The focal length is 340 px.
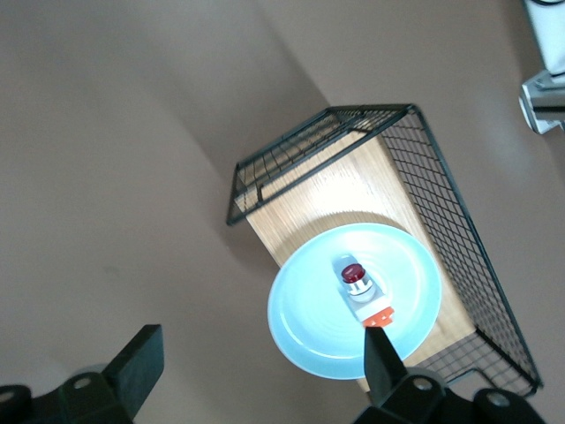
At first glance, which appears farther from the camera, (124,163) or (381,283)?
(124,163)

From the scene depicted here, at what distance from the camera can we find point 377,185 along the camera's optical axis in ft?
1.124

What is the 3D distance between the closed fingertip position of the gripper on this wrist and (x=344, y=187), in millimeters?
209

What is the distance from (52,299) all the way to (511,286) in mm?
736

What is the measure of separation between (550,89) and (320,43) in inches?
12.66

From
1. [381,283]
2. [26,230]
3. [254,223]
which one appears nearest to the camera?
[254,223]

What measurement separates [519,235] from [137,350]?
0.610 m

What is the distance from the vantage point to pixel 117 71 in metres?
0.429

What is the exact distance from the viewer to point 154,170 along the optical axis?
0.468 meters

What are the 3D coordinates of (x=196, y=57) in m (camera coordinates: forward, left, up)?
(0.433, 0.113, 0.201)

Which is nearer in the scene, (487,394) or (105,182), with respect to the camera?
(487,394)

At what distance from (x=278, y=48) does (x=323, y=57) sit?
0.060 meters

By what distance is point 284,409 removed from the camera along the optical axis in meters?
0.606

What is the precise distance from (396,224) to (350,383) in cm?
38.1

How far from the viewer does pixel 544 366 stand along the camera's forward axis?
63.8 centimetres

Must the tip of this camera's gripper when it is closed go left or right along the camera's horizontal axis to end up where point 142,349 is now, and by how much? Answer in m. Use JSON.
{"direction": "left", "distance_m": 0.044}

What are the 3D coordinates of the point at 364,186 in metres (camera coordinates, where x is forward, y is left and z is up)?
(0.342, -0.079, 0.029)

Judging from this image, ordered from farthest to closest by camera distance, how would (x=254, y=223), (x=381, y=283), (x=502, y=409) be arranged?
(x=381, y=283) → (x=254, y=223) → (x=502, y=409)

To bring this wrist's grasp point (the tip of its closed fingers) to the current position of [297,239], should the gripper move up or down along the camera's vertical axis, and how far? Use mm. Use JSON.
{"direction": "up", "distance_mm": 38}

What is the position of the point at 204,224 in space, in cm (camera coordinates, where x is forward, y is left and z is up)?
(49.6, 11.7, -1.3)

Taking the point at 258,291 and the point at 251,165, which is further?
the point at 258,291

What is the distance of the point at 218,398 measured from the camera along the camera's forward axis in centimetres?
58.5

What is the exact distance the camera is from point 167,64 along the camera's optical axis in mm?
433

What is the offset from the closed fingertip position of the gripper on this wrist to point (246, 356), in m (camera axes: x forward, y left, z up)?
(0.402, 0.054, -0.171)

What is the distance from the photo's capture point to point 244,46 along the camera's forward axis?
435 mm

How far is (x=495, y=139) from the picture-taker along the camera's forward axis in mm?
502

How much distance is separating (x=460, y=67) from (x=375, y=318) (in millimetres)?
364
